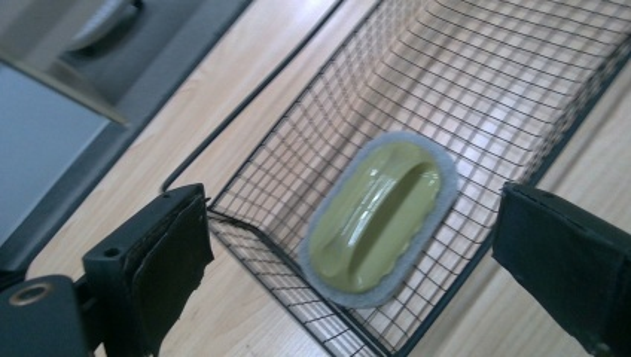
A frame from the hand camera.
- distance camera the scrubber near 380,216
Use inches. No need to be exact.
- ~8 inches
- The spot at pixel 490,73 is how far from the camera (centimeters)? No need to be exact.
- ~26 centimeters
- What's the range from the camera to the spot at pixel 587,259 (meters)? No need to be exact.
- ~0.07 meters
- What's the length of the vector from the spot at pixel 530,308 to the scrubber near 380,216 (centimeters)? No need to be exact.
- ~11 centimeters
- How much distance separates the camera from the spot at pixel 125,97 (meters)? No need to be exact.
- ~1.38 meters
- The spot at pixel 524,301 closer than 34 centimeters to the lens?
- yep
